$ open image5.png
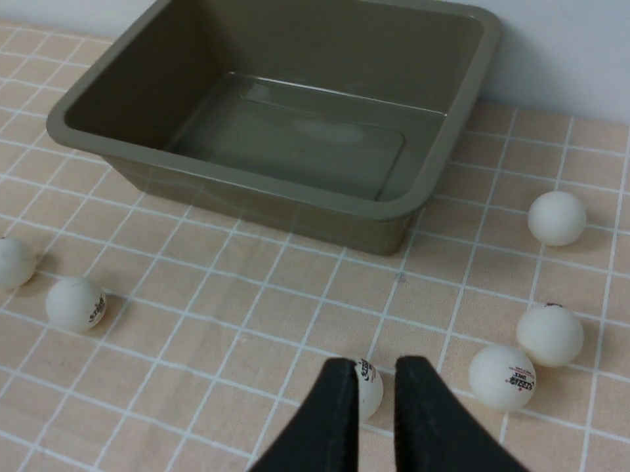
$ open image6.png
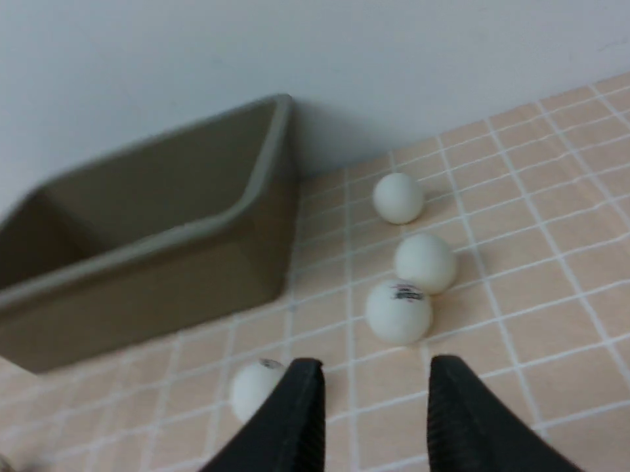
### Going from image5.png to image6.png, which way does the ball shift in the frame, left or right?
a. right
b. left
b.

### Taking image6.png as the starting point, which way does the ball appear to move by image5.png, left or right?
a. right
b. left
a.

